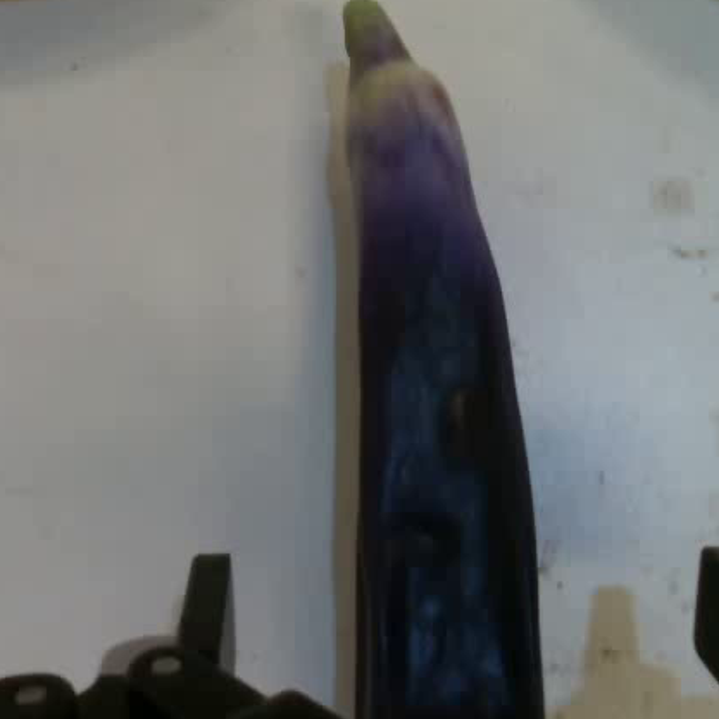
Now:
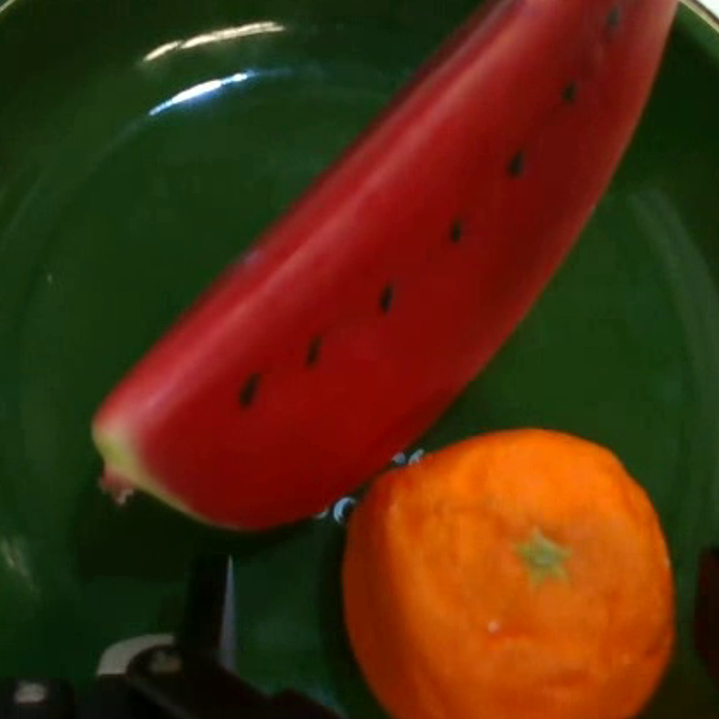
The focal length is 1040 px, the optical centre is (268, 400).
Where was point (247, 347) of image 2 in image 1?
out of view
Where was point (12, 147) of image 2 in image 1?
out of view
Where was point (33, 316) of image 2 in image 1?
out of view
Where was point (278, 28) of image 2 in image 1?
out of view
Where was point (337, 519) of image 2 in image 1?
out of view
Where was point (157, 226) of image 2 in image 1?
out of view
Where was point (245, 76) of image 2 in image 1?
out of view
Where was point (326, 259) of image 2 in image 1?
out of view
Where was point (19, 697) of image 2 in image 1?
on the gripper
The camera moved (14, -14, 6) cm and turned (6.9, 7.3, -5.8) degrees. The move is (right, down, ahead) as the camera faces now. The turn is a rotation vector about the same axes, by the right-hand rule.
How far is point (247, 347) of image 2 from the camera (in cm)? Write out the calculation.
In image 1: out of view, so can't triangulate
Depth: about 16.1 cm
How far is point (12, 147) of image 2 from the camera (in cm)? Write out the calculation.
In image 1: out of view, so can't triangulate
Depth: about 24.5 cm
